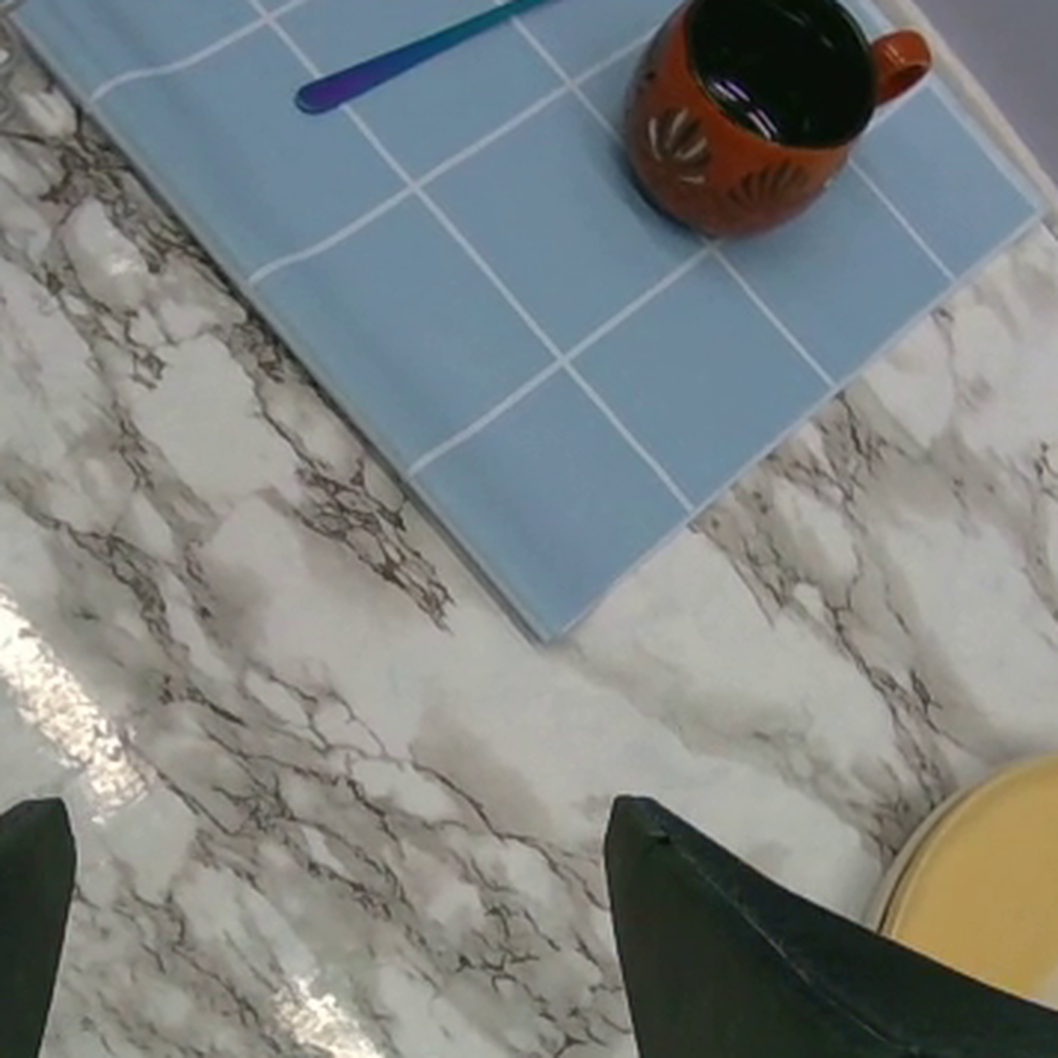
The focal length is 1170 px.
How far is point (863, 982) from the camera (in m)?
0.09
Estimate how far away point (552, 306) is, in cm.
41.8
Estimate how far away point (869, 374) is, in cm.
44.6
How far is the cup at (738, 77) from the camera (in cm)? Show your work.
Actual size ≈ 7.6 cm
Opposite edges: (670, 18), (839, 166)
Size in pixels = √((839 − 670)² + (166 − 18)²) = 225 px
Distance = focal length × actual size ÷ size in pixels = 1170 × 7.6 ÷ 225 = 39.5 cm
